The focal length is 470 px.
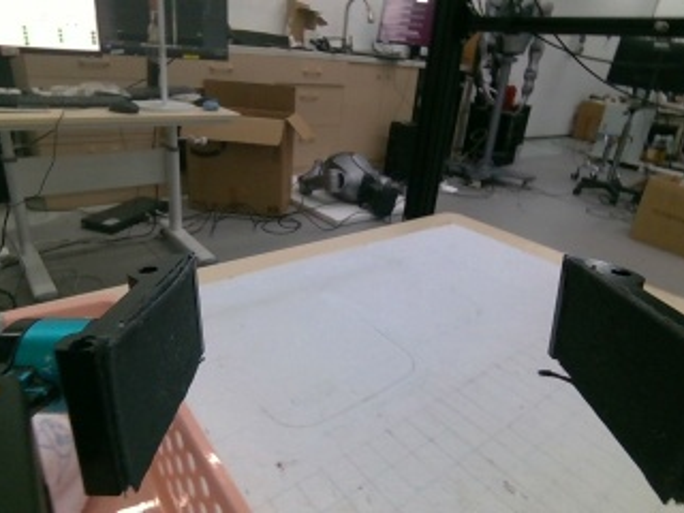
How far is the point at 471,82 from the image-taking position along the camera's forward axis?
12.390 feet

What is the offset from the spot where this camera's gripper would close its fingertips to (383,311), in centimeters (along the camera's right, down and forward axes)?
(3.6, 4.9, 36.6)

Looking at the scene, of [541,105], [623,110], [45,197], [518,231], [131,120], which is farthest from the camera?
[541,105]

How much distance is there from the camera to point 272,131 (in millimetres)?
2278

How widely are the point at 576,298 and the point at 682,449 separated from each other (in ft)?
0.111

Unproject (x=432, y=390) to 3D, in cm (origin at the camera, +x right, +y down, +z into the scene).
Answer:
(7.3, 10.7, 37.4)

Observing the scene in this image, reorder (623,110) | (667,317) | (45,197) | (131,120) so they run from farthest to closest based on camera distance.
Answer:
(623,110), (45,197), (131,120), (667,317)

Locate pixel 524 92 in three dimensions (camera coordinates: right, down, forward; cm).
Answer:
(145.5, -130.5, 371.9)

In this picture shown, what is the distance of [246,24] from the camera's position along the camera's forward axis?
2908 millimetres

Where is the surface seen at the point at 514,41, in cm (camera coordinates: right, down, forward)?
(126.3, -157.9, 342.0)

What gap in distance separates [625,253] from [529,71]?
5.761ft

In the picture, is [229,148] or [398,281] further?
[229,148]

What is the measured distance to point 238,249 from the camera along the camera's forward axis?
2.112 meters

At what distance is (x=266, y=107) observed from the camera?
2502 millimetres

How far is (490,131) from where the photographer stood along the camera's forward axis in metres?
3.718

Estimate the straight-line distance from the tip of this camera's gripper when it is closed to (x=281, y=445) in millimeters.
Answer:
232

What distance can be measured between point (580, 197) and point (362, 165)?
5.987 feet

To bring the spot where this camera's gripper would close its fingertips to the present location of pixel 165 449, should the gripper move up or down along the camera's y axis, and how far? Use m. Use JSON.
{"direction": "down", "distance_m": 0.095}

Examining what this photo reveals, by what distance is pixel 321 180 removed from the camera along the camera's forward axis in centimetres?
275.0

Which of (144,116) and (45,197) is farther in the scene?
(45,197)

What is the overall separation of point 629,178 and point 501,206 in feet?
5.064

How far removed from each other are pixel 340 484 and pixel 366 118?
10.590ft

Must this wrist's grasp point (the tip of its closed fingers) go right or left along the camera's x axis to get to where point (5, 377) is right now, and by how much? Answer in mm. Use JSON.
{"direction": "left", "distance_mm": 53}

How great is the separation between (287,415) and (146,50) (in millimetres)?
1646

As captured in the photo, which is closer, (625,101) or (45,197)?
(45,197)

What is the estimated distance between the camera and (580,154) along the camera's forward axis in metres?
5.028

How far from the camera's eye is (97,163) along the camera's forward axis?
1.806 meters
